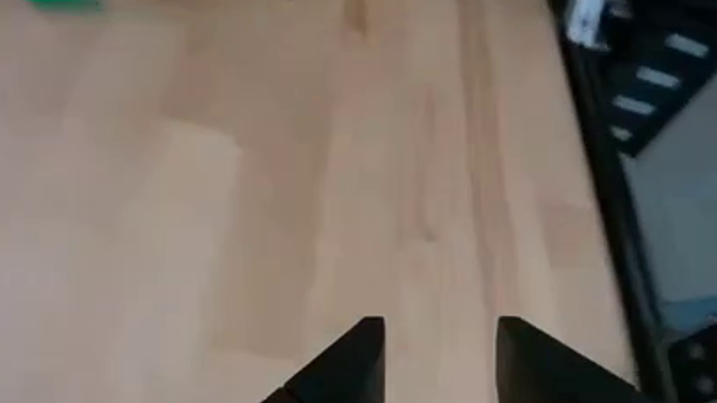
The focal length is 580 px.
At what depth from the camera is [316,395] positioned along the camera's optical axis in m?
0.070

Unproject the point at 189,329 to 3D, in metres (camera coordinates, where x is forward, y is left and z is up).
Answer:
(0.263, 0.077, -0.059)

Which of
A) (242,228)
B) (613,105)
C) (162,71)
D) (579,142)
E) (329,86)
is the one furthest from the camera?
(613,105)

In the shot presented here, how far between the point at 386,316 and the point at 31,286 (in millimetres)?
164

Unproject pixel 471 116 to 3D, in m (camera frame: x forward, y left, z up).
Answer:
(0.408, -0.080, 0.060)

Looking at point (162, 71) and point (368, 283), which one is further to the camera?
point (162, 71)

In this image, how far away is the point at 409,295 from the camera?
305 mm

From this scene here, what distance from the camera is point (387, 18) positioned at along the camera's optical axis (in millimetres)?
451

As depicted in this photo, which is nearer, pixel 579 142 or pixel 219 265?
pixel 219 265

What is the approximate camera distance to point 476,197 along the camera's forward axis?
1.189 ft

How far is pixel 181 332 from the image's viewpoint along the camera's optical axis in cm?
26.1

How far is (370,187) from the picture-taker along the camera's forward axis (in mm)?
343

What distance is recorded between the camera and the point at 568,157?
1.358 feet

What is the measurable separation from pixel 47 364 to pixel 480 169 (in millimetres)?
267

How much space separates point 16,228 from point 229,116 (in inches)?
5.06

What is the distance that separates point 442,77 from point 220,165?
186mm

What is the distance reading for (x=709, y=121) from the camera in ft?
5.686

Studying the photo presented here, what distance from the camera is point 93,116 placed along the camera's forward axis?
321 millimetres

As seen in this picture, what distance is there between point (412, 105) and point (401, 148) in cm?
4.3

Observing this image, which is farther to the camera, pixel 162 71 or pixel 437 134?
pixel 437 134

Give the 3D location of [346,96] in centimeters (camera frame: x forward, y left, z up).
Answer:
(38.5, 0.7, 6.8)

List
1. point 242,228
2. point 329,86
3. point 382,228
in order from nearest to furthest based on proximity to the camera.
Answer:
1. point 242,228
2. point 382,228
3. point 329,86
